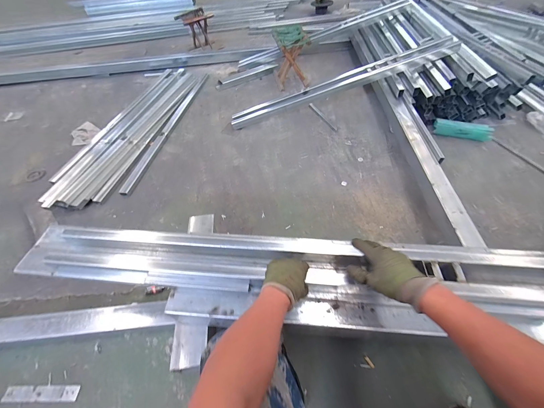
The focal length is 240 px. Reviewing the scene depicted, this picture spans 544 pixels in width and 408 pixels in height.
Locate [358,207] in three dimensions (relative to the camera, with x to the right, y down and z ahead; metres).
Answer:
(0.403, 0.015, 1.114)

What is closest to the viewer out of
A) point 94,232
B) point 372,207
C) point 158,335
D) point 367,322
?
point 367,322

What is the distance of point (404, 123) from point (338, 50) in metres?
1.088

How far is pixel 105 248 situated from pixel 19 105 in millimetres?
1904

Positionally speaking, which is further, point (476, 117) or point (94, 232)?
point (476, 117)

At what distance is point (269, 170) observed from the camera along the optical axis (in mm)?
1274

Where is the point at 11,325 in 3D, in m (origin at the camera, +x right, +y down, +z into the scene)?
(-0.872, 0.406, 0.799)

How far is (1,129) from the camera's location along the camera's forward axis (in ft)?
5.142

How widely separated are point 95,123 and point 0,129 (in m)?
0.620

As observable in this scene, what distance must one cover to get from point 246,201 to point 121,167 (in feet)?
2.375

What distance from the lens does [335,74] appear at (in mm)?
1954

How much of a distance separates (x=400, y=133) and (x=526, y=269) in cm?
77.9

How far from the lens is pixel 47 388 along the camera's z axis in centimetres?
75.2

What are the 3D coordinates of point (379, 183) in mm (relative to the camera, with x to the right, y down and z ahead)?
(533, -101, 1185)

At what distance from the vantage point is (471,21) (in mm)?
1670

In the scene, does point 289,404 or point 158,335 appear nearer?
point 289,404

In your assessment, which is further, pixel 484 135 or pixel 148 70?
pixel 148 70

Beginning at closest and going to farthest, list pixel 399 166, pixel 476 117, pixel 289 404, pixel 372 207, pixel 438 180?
1. pixel 289 404
2. pixel 438 180
3. pixel 372 207
4. pixel 399 166
5. pixel 476 117

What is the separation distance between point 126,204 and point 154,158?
13.29 inches

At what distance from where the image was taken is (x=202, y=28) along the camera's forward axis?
204.7 centimetres

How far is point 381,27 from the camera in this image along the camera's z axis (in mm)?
1660

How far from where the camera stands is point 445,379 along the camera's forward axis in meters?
0.710

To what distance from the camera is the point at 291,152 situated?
4.413 feet
